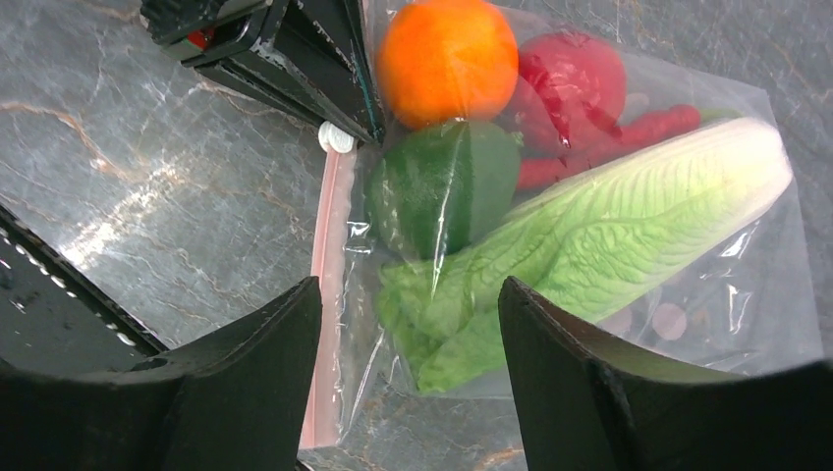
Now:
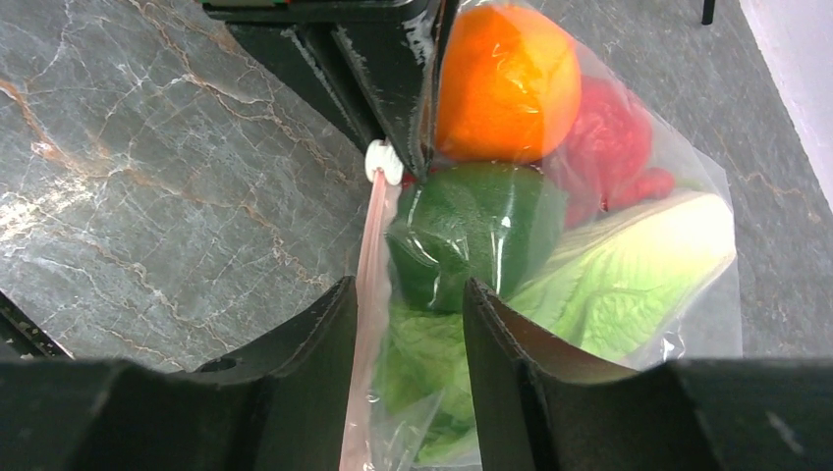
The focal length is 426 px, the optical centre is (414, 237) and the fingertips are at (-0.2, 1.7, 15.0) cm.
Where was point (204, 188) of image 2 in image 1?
[226, 180]
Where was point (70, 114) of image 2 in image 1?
[114, 133]
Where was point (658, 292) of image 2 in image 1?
[660, 219]
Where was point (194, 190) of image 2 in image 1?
[218, 183]
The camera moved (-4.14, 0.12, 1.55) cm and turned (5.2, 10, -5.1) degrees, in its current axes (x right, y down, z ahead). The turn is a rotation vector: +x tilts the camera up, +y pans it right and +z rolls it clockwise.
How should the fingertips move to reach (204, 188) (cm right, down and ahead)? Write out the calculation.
Match in image 1: (226, 180)
Lens distortion: small
Without the rotation = (226, 180) rotated by (-5.2, -10, 5.1) degrees = (136, 194)
Disparity in x = 136 - 204 = -68 px
Pixels from centre = 136 - 414 = -278 px
Depth = (focal length · move right - pixels from centre · move ahead) / disparity = (426 · (-4.14) - (-278) · 1.55) / (-68) = (-1763.64 - (-430.9)) / (-68) = -1332.74 / (-68) = 19.6 cm
Right of the camera = (x - centre x) · depth / focal length = (204 - 414) · 19.6 / 426 = -9.7 cm
Down from the camera = (y - centre y) · depth / focal length = (188 - 237) · 19.6 / 426 = -2.3 cm
Offset = (right, down, depth) - fingertips = (-9.7, -2.3, 19.6) - (-0.2, 1.7, 15.0) = (-9.5, -4.0, 4.6) cm
Between the fingers? no
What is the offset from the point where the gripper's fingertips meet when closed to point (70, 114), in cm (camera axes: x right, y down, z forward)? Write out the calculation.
Match in image 1: (114, 133)
Lens distortion: small
Without the rotation = (114, 133) rotated by (-5.2, -10, 5.1) degrees = (6, 127)
Disparity in x = 6 - 70 = -64 px
Pixels from centre = 6 - 414 = -408 px
Depth = (focal length · move right - pixels from centre · move ahead) / disparity = (426 · (-4.14) - (-408) · 1.55) / (-64) = (-1763.64 - (-632.4)) / (-64) = -1131.24 / (-64) = 17.7 cm
Right of the camera ≈ -14.5 cm
Down from the camera ≈ -5.2 cm
Offset = (right, down, depth) - fingertips = (-14.5, -5.2, 17.7) - (-0.2, 1.7, 15.0) = (-14.3, -6.9, 2.7) cm
Between the fingers? no
